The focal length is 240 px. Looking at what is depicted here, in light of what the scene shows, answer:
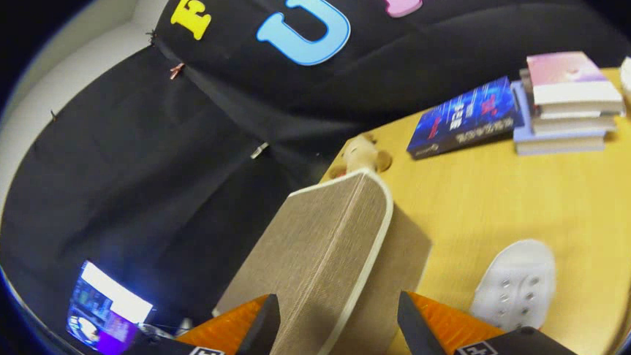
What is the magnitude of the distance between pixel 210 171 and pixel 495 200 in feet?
3.761

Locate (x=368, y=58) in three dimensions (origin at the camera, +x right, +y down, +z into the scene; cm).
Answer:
(16.3, -46.5, 69.8)

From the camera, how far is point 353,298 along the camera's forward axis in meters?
0.203

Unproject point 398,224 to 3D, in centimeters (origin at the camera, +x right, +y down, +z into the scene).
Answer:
(10.0, 6.4, 27.1)

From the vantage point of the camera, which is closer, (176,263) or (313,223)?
(313,223)

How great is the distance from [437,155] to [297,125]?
2.670ft

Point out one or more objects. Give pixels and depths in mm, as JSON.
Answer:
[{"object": "storage box", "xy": [334, 273], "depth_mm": 208}]

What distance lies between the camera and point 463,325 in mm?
74

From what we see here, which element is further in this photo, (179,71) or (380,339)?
(179,71)

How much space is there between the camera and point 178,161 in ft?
3.411

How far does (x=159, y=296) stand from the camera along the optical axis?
784 mm

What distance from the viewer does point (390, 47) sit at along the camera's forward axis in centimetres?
62.4

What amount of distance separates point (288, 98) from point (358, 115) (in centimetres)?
33.5

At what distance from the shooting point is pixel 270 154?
128.8cm

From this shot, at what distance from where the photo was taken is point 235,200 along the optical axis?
1132 mm

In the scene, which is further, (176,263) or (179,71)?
(179,71)

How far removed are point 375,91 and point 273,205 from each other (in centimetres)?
78.9

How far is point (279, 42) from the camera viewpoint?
78.8cm
